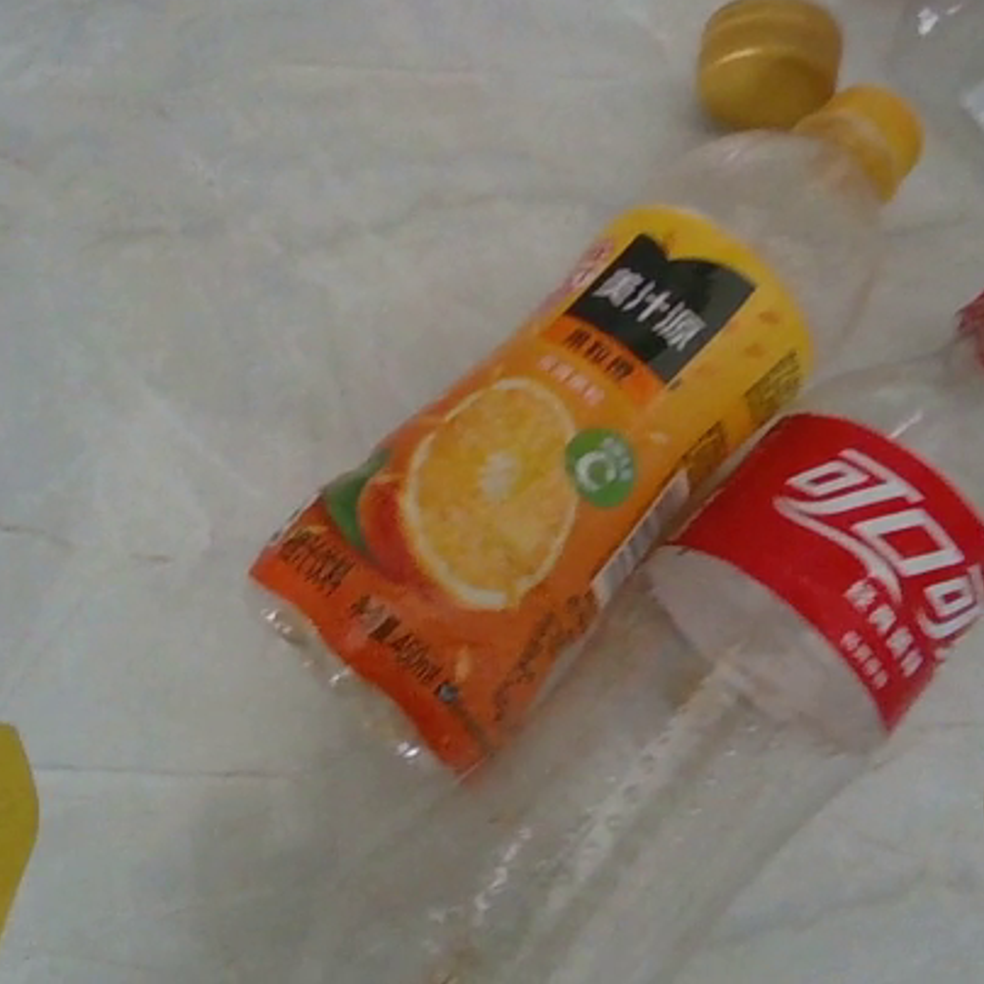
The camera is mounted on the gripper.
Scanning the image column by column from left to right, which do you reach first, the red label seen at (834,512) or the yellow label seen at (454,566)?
the yellow label
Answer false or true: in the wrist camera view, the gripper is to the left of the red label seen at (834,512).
true
